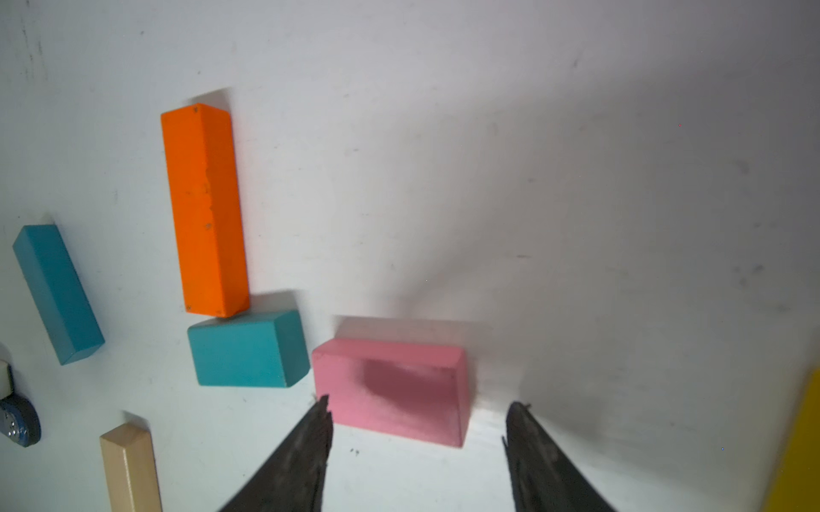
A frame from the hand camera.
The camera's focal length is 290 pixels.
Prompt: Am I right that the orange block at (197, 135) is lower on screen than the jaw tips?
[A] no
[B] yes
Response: [A]

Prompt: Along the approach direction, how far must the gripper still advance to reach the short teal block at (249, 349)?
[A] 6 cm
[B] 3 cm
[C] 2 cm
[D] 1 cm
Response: [B]

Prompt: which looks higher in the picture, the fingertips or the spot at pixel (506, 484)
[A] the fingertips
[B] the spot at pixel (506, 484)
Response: [A]

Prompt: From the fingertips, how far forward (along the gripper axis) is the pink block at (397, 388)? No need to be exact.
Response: 1 cm

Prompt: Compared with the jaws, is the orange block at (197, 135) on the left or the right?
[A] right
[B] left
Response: [B]

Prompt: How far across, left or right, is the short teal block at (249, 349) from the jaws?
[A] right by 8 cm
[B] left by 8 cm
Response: [B]

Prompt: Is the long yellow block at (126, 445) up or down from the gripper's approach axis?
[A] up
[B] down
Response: [B]

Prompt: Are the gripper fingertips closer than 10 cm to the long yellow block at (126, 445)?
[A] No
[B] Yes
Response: [A]

